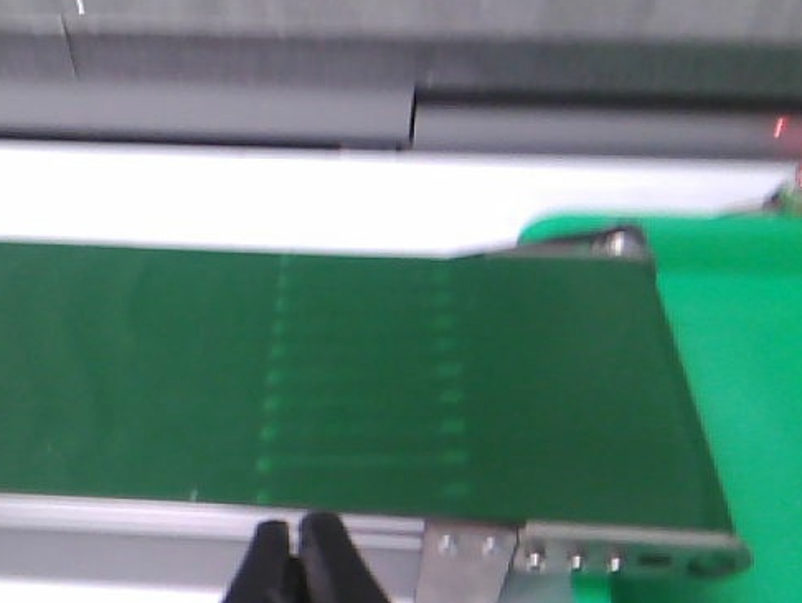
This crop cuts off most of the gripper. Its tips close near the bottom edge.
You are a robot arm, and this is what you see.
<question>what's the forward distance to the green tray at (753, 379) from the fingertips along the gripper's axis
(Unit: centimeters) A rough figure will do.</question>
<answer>30 centimeters</answer>
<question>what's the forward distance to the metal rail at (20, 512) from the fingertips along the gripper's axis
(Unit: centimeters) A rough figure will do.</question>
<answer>17 centimeters</answer>
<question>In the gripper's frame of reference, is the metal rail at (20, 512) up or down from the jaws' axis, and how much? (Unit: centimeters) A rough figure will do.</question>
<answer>Down by 9 centimeters</answer>
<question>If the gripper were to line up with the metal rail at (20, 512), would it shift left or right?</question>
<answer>Left</answer>
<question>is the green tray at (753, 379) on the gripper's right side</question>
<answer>Yes</answer>
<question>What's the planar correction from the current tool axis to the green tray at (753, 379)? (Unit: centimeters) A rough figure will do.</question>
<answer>Right by 23 centimeters and down by 9 centimeters</answer>
